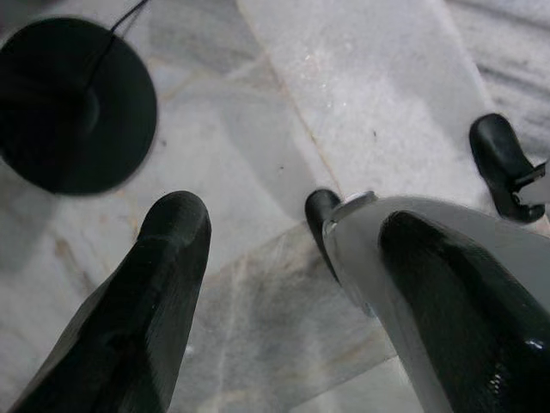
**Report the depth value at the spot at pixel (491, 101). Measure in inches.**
22.7 in

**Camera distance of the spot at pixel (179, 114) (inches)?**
23.5 in

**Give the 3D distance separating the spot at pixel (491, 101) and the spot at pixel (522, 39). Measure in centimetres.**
10.6 cm

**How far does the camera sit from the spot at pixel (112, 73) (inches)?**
22.5 in

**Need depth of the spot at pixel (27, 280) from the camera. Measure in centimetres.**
64.9 cm

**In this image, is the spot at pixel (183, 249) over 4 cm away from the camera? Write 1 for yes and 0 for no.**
1

